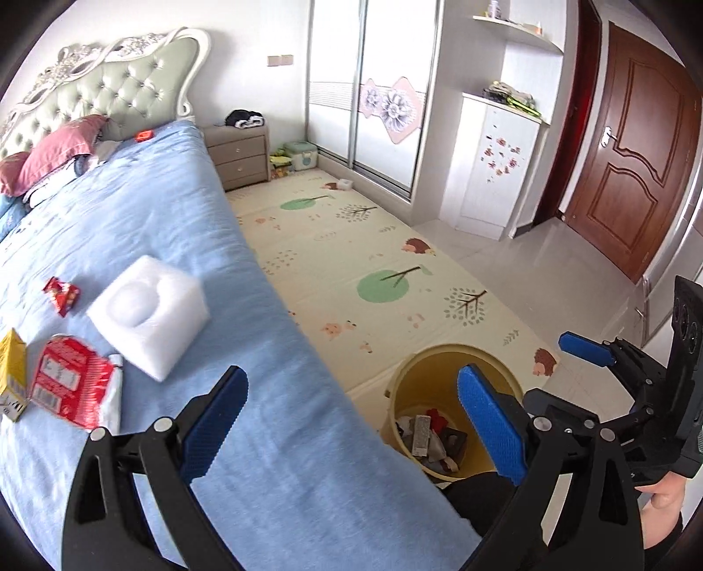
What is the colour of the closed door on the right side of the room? Reddish brown
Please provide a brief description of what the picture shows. The picture shows a bedroom in which black gripper arms with blue pads extend over a bed holding several small items, with a bin beside it on a patterned floor mat.
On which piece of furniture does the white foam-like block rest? On the bed
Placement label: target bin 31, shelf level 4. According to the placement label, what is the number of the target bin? 31
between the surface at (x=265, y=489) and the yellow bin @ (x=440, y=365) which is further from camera the yellow bin @ (x=440, y=365)
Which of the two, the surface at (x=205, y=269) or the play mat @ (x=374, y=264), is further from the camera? the play mat @ (x=374, y=264)
